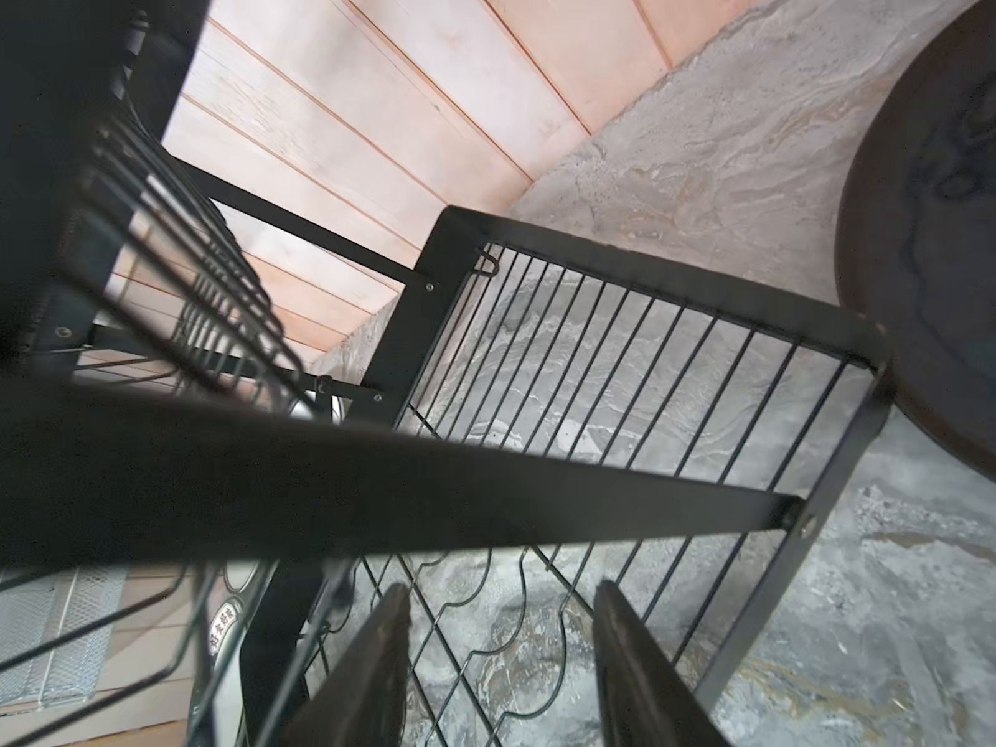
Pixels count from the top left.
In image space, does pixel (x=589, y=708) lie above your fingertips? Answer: no
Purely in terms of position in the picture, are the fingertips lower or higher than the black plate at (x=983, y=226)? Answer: lower
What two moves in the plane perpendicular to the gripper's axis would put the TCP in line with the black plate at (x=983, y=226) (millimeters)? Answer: right: 182 millimeters; up: 61 millimeters
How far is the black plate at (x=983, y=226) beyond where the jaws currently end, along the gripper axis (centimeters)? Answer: 9.7 centimeters
